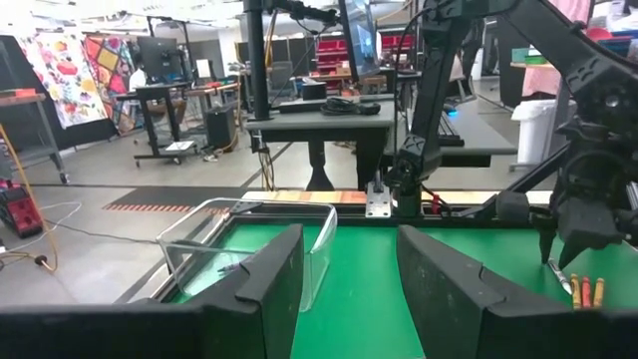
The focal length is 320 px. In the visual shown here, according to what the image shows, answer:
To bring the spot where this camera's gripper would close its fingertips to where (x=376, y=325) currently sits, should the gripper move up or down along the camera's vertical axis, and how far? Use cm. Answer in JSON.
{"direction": "down", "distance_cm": 16.4}

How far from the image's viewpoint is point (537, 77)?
3386 millimetres

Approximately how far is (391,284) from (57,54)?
5927mm

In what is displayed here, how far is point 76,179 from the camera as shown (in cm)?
377.1

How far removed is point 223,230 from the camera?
64.9cm

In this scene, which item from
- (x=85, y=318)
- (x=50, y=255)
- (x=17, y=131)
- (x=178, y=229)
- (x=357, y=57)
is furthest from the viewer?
(x=17, y=131)

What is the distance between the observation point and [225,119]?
13.726ft

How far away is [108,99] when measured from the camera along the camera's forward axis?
5.08 m

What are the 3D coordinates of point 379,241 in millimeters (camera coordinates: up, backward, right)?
(-109, -591, 105)

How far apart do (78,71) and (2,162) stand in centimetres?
242.7

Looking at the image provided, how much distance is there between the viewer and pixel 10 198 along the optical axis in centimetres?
240.9

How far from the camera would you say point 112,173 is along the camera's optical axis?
3.88 metres

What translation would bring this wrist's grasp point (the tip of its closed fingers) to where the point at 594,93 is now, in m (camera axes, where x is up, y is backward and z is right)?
(0.125, -0.270, 0.314)

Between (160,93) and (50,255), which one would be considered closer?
(50,255)

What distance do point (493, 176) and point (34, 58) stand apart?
5820 mm

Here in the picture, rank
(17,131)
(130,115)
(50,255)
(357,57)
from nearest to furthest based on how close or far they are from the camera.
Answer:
(357,57) → (50,255) → (17,131) → (130,115)

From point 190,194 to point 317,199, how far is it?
264.2 centimetres

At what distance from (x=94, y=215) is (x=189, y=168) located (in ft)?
3.98

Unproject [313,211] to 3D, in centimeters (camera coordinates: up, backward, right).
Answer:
(-6.4, -69.9, -1.8)

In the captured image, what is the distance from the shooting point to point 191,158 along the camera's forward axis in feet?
13.85

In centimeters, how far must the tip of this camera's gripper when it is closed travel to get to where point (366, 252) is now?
47.1

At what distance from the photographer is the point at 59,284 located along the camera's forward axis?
194.5 centimetres

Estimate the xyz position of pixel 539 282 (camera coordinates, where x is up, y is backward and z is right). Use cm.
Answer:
(-14.5, -46.2, 31.5)

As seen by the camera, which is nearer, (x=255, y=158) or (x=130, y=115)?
(x=255, y=158)

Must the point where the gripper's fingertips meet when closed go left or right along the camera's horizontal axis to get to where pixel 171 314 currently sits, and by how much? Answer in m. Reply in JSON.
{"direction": "left", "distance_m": 0.026}

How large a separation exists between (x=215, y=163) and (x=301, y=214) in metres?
3.48
